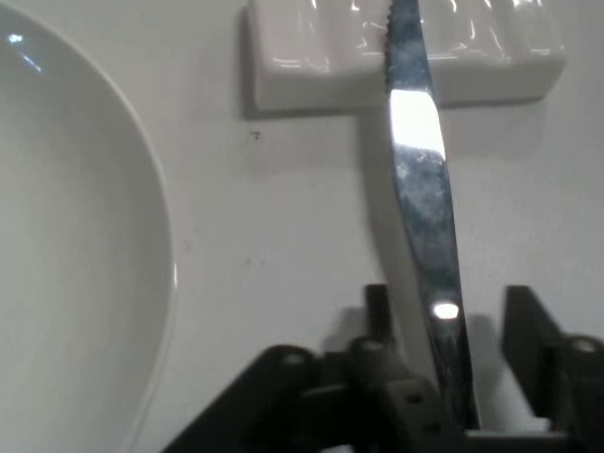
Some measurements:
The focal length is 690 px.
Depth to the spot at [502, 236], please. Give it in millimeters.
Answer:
227 millimeters, roughly.
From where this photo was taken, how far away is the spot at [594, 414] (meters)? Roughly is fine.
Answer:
Close to 0.11 meters.
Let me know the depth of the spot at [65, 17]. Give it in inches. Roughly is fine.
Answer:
9 inches.
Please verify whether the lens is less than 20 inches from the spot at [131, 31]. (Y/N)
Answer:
Y
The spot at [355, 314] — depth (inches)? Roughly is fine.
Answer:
8 inches or so.
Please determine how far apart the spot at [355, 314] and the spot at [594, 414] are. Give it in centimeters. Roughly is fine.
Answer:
Roughly 11 centimeters in a straight line.
